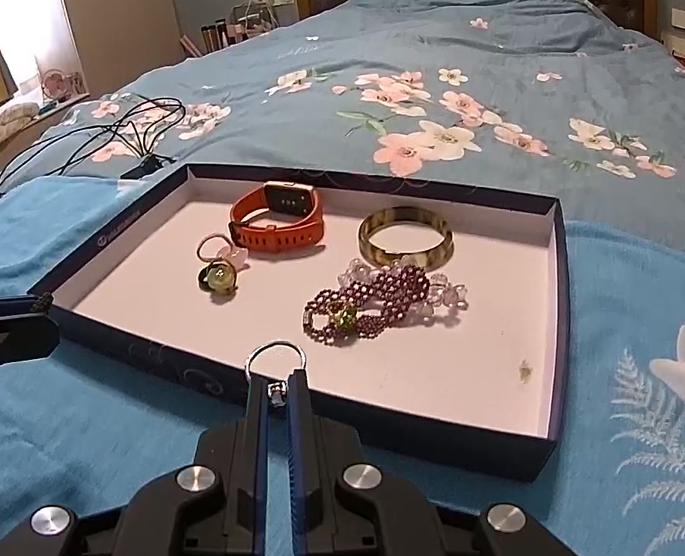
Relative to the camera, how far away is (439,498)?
0.551 ft

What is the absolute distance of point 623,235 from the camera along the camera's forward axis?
28.1 centimetres

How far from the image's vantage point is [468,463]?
0.565ft

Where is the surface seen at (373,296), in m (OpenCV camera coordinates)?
(0.018, 0.010, 0.261)

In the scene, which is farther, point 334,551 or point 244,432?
point 244,432

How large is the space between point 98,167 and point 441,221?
0.690m

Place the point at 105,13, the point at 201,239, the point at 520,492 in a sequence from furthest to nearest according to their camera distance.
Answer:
1. the point at 105,13
2. the point at 201,239
3. the point at 520,492

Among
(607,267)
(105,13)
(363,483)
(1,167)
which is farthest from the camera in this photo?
(105,13)

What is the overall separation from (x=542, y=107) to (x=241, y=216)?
704 millimetres

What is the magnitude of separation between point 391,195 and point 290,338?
0.135m

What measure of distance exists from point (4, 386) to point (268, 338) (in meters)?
0.167

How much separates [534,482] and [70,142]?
39.76 inches

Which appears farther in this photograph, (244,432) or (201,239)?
(201,239)

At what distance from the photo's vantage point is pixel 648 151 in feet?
2.072

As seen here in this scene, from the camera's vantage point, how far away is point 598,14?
4.648ft

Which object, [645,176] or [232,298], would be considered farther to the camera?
[645,176]

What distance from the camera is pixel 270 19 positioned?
231.5 centimetres

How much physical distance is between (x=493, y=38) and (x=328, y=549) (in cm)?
152.6

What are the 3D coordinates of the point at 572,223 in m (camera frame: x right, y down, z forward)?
(0.163, -0.037, 0.297)

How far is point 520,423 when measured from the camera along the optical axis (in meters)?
0.191

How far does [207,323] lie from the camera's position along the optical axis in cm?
25.9

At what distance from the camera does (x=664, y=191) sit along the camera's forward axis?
506mm

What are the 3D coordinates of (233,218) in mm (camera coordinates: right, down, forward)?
(-75, -41, 314)
